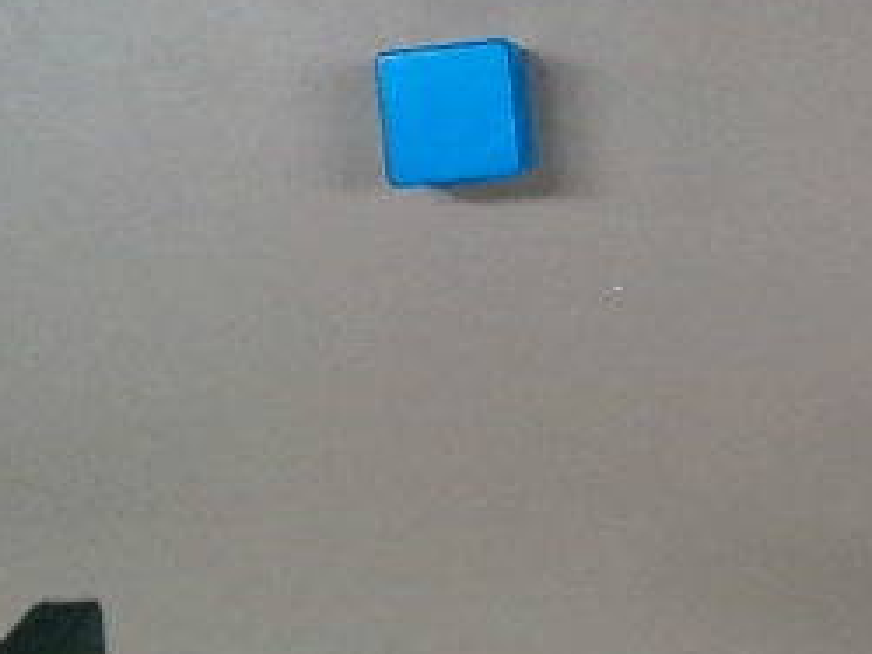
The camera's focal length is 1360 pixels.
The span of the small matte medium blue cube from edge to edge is 0.05m.
